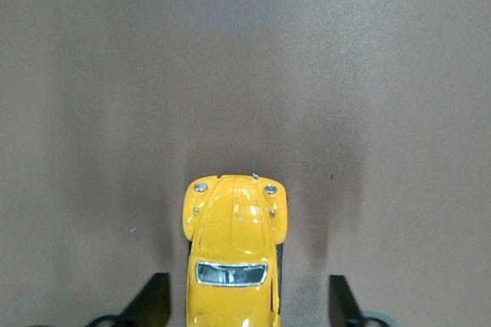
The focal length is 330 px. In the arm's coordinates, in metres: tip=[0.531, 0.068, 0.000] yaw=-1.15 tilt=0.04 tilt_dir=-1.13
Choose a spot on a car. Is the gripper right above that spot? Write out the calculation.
Car: pixel (234, 277)
Where the gripper would land: (252, 286)
Error right in the picture ≈ -0.006 m
Error up in the picture ≈ 0.018 m
Picture right, in the arm's axes = (cos(yaw), sin(yaw)) = (cos(-1.15), sin(-1.15)) = (0.408, -0.913)
Picture up, in the arm's axes = (-sin(yaw), cos(yaw)) = (0.913, 0.408)
Move = error right × picture right + error up × picture up = -0.006 × (0.408, -0.913) + 0.018 × (0.913, 0.408) = (0.014, 0.013) m
New position = tip + move = (0.531, 0.068) + (0.014, 0.013) = (0.545, 0.081) m
Length of the move = √(0.014² + 0.013²) = 0.019 m
Lined up (within 0.02 m)? 0.019 < 0.02, so yes
